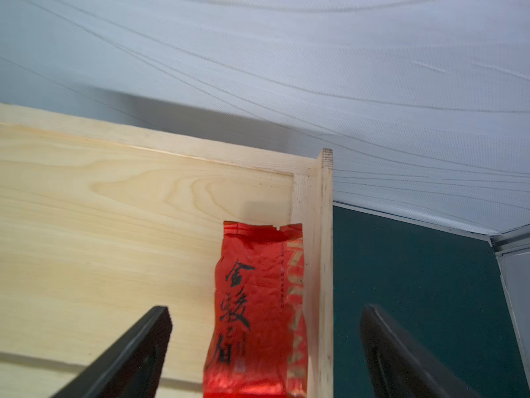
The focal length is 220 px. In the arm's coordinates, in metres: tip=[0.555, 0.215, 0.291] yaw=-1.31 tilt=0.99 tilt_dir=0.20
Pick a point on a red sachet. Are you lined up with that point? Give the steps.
Red sachet: at (257, 351)
Going straight down, the gripper lands at: (257, 323)
Error right in the picture: about 0.000 m
Error up in the picture: about -0.011 m
Picture right, in the arm's axes = (cos(yaw), sin(yaw)) = (cos(-1.31), sin(-1.31)) = (0.258, -0.966)
Picture up, in the arm's axes = (-sin(yaw), cos(yaw)) = (0.966, 0.258)
Move = error right * picture right + error up * picture up = 0.000 * (0.258, -0.966) + (-0.011) * (0.966, 0.258) = (-0.011, -0.003) m
Target = tip + move = (0.555, 0.215) + (-0.011, -0.003) = (0.544, 0.212) m
Length of the move = sqrt((-0.011)^2 + (-0.003)^2) = 0.011 m
Lined up (within 0.02 m)? 0.011 < 0.02, so yes
